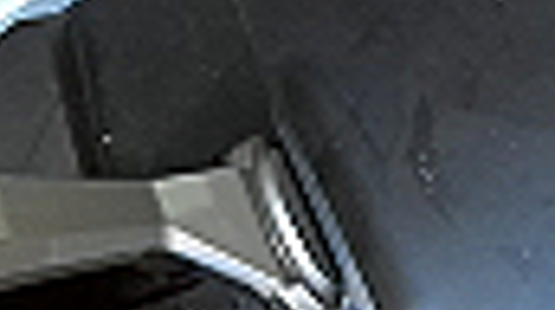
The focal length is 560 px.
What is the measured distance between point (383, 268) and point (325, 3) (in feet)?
0.669

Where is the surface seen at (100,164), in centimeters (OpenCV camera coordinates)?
(-16.3, 0.9, 51.2)

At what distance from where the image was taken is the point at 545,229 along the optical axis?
1.189 feet

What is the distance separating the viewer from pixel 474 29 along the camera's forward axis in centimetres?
39.7

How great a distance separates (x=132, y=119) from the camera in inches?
20.50

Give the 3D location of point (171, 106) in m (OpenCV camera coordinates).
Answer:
(-0.096, -0.044, 0.506)

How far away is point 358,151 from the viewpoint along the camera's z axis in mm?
410

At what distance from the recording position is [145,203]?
255 millimetres

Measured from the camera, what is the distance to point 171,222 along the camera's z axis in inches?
10.47

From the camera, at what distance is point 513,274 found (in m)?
0.364

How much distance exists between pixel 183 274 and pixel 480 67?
24.6cm

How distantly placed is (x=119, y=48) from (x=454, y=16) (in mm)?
317

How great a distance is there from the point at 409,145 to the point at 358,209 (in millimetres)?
58

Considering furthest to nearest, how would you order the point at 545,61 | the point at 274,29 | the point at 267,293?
1. the point at 274,29
2. the point at 545,61
3. the point at 267,293

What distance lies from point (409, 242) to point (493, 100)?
0.110m

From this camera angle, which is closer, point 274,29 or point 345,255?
point 345,255

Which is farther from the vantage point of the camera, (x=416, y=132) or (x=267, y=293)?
(x=416, y=132)

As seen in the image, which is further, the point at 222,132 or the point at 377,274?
the point at 222,132

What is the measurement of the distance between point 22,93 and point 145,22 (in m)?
0.138

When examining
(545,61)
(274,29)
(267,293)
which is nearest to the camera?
(267,293)

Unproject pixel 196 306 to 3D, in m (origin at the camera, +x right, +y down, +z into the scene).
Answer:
(-0.039, 0.073, 0.269)

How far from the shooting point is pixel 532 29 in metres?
0.384

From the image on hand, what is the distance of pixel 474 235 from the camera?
14.78 inches
